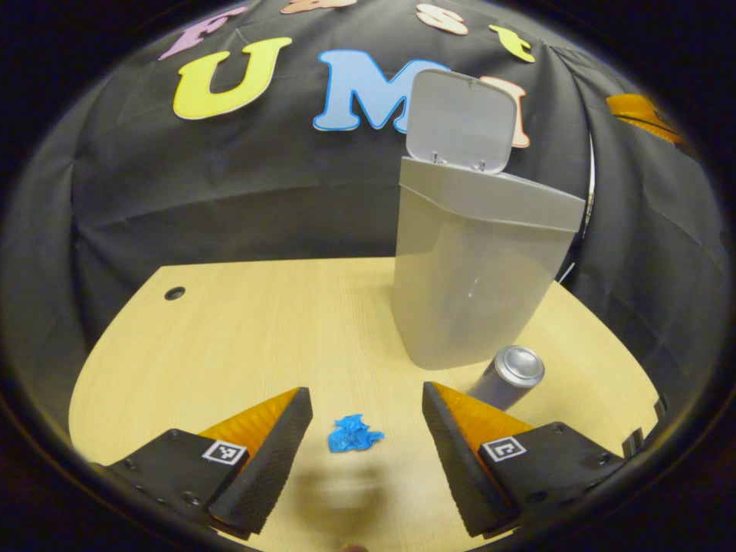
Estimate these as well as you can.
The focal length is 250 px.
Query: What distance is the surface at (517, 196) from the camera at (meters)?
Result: 0.187 m from the camera.
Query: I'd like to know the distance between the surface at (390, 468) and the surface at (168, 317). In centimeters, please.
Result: Best guess: 48.8 cm.
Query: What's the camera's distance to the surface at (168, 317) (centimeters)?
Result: About 36.8 cm.
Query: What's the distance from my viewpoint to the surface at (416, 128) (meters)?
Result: About 0.310 m.
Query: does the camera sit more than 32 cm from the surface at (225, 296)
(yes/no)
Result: yes
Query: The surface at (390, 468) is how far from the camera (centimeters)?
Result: I'd say 18.1 cm.
